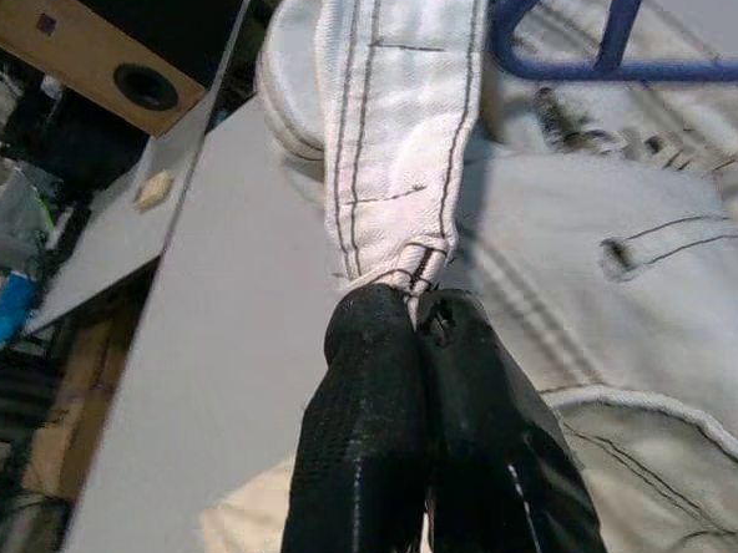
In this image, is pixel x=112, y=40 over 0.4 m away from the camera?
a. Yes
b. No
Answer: a. Yes
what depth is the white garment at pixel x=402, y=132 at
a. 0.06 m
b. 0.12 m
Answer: b. 0.12 m
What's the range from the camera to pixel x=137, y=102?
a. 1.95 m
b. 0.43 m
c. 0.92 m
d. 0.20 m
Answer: c. 0.92 m
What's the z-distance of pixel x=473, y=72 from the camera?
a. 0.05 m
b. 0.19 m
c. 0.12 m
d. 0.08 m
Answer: c. 0.12 m
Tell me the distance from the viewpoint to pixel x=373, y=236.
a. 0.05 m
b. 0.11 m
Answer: b. 0.11 m
